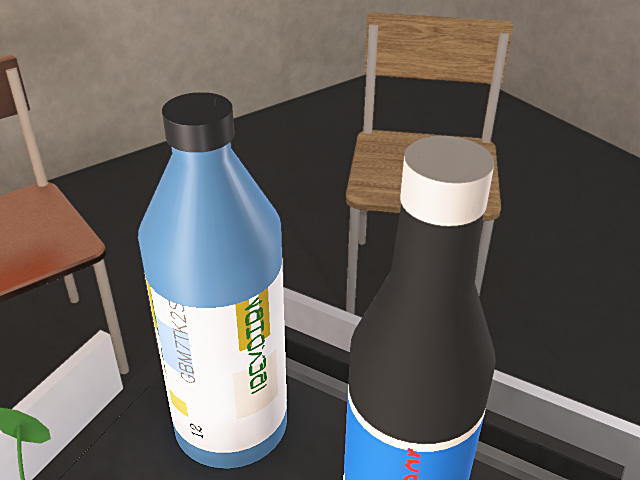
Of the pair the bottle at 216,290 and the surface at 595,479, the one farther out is the surface at 595,479.
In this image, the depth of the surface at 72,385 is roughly 1108 mm.
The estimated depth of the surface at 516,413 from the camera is 1109 mm.
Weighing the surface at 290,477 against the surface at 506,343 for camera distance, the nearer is the surface at 290,477.
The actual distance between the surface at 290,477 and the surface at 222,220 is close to 171 mm.
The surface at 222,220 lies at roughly 319 mm from the camera.
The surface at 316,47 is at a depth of 3444 mm.
